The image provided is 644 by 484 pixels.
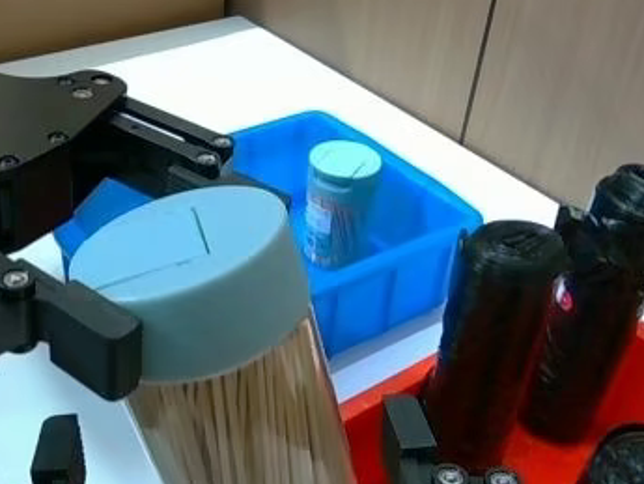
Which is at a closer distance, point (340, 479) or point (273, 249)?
point (273, 249)

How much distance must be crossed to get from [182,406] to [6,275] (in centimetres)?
4.4

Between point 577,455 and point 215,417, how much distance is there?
1.113 ft

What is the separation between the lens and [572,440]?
0.438 metres

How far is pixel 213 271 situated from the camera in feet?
0.462

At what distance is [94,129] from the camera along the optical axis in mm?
190

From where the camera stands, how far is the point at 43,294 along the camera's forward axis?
140 mm

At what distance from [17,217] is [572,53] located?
20.43 inches

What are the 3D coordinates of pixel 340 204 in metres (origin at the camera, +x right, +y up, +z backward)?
(0.011, 0.026, -0.500)

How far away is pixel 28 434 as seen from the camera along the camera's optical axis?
39.9cm

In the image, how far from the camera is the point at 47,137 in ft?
0.571

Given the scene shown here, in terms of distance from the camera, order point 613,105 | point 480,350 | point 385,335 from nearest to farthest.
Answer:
point 480,350 < point 385,335 < point 613,105

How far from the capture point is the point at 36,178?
0.170 m

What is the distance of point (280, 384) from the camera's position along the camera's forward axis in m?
0.155

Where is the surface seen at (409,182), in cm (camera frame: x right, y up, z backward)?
(5.9, 4.2, -51.9)

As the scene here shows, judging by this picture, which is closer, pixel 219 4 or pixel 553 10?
pixel 553 10

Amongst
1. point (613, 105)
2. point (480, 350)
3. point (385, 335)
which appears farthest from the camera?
point (613, 105)

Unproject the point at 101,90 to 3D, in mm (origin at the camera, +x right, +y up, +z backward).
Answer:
(-62, 42, -198)

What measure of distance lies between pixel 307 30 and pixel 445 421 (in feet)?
1.905

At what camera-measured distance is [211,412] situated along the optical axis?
151 millimetres

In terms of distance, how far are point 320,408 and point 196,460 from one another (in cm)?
2.9

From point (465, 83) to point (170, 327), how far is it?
0.586 metres
